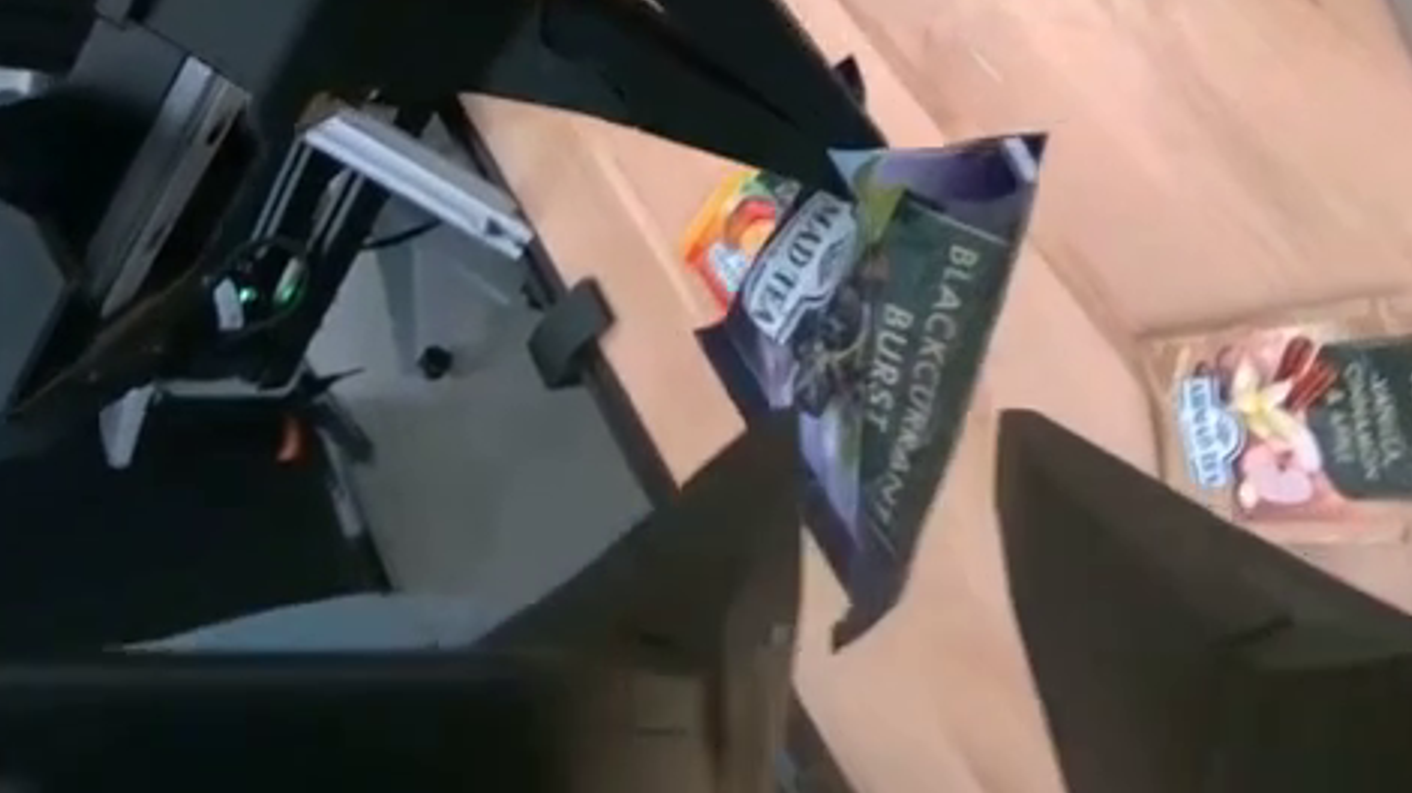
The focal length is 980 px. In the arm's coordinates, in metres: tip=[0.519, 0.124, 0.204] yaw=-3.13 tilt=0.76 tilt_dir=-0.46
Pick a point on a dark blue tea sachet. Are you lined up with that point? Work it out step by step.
Dark blue tea sachet: at (884, 340)
Spot straight below the gripper: (945, 440)
Gap right in the image ≈ -0.012 m
Gap up in the image ≈ 0.010 m
Image right, in the arm's axes = (cos(yaw), sin(yaw)) = (cos(-3.13), sin(-3.13)) = (-1.000, -0.012)
Image up, in the arm's axes = (-sin(yaw), cos(yaw)) = (0.012, -1.000)
Move = gap right × image right + gap up × image up = -0.012 × (-1.000, -0.012) + 0.010 × (0.012, -1.000) = (0.012, -0.010) m
Goal = tip + move = (0.519, 0.124) + (0.012, -0.010) = (0.531, 0.114) m
Length of the move = √(0.012² + (-0.010)²) = 0.016 m
Lined up (within 0.02 m)? 0.016 < 0.02, so yes
